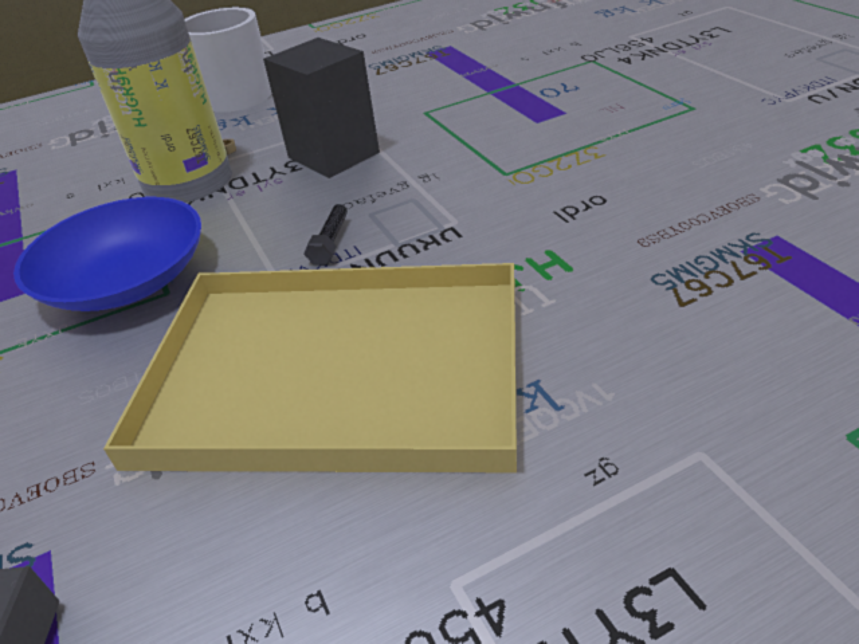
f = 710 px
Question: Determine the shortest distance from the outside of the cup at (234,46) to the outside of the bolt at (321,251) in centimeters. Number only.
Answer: 21.4

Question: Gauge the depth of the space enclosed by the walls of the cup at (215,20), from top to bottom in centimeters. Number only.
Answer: 6.2

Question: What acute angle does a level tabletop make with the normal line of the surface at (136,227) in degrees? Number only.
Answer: 49

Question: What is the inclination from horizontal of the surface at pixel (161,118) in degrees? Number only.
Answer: 90

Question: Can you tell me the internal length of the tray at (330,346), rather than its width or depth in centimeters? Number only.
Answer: 17.2

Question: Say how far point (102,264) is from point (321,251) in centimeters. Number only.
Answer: 14.0

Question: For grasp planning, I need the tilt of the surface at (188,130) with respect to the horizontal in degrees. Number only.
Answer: 90

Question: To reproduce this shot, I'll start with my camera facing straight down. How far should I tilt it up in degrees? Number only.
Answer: 50

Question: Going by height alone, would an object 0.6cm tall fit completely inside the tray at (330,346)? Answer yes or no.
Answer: Yes.

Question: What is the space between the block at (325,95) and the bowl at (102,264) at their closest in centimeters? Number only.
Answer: 9.9

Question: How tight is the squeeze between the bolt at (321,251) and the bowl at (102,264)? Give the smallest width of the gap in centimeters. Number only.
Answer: 6.0

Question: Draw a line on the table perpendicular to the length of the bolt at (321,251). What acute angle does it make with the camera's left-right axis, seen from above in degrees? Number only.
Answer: 15

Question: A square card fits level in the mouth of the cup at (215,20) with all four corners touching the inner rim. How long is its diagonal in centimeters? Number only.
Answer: 5.6

